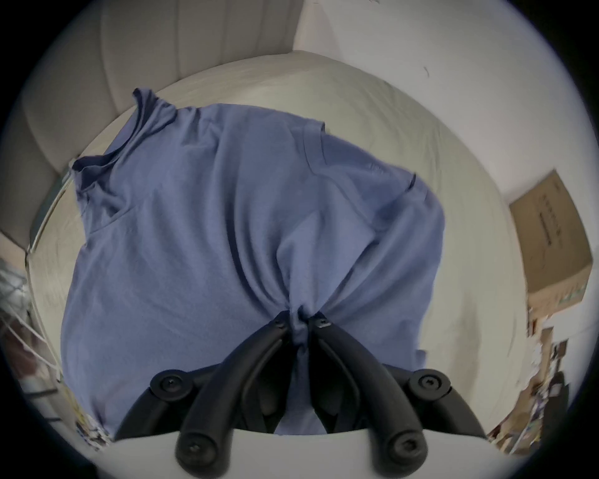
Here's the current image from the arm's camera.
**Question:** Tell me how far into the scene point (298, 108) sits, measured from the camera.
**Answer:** Roughly 0.209m

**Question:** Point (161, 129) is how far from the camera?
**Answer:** Roughly 0.160m

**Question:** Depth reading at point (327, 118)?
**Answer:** Roughly 0.213m

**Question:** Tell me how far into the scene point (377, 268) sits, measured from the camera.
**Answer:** Roughly 0.141m

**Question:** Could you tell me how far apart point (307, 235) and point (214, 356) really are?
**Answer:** Roughly 0.118m

